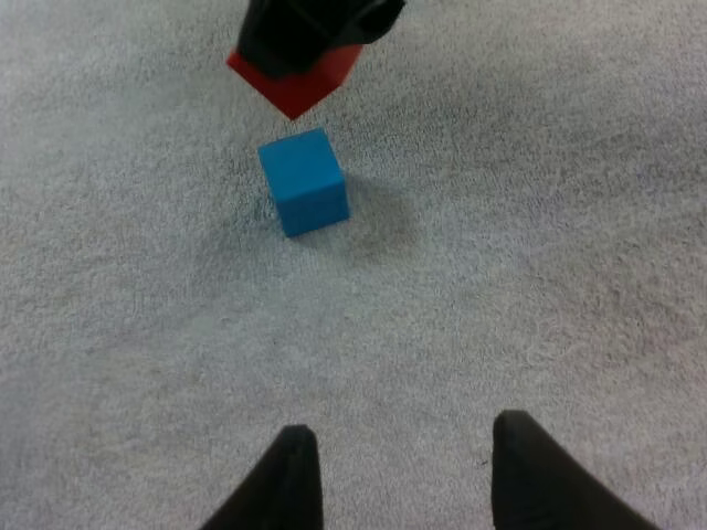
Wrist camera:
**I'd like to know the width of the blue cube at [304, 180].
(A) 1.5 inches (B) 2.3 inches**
(A)

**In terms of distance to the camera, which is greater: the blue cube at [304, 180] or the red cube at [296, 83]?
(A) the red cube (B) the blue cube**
(B)

